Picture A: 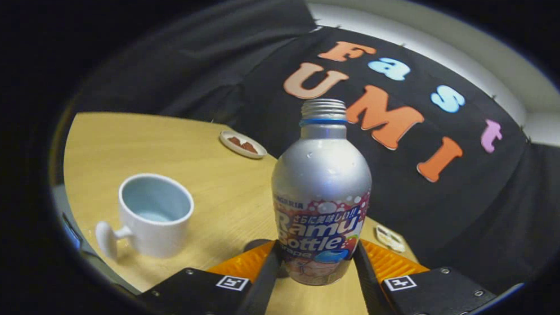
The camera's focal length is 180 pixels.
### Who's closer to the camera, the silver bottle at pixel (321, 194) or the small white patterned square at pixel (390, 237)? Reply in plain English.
The silver bottle is closest.

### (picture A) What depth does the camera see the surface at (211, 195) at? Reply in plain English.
It's roughly 339 mm from the lens.

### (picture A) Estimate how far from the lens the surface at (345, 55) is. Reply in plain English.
Around 753 mm.

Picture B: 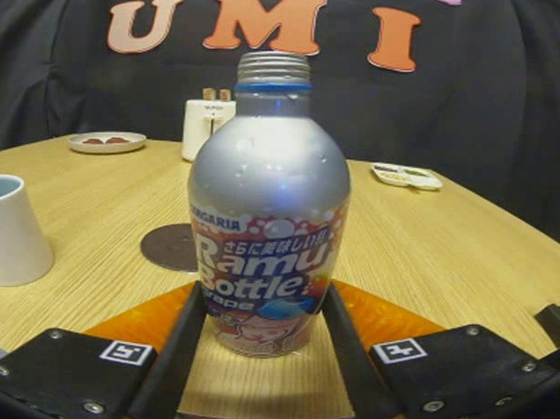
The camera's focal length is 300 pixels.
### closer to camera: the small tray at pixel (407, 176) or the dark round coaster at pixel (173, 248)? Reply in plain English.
The dark round coaster sits closer.

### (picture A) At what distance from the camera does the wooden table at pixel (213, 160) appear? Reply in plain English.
483 mm or so.

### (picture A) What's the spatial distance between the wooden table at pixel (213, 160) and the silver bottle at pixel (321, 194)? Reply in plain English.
approx 445 mm

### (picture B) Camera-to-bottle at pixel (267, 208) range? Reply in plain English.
Around 93 mm.

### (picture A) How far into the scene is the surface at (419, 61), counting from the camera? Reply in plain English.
About 595 mm from the camera.

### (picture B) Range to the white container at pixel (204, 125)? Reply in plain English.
It's roughly 523 mm from the lens.

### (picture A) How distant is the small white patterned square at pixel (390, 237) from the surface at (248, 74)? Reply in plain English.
1110 mm

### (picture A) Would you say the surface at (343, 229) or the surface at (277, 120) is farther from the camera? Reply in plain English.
The surface at (277, 120) is further away.

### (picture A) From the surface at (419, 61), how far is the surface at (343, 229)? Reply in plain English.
1011 mm

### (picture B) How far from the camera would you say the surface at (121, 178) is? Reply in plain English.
The depth is 433 mm.

